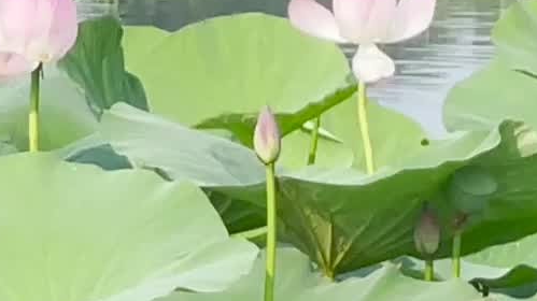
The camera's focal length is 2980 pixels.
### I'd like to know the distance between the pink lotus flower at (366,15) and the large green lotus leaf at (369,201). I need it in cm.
27

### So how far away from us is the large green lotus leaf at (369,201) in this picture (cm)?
328

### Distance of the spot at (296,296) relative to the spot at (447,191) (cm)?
20

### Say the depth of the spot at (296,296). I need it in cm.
331

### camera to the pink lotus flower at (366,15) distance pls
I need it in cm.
345

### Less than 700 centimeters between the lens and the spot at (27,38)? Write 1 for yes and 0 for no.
1

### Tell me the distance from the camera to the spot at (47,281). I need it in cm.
299

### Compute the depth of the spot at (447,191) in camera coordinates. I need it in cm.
331

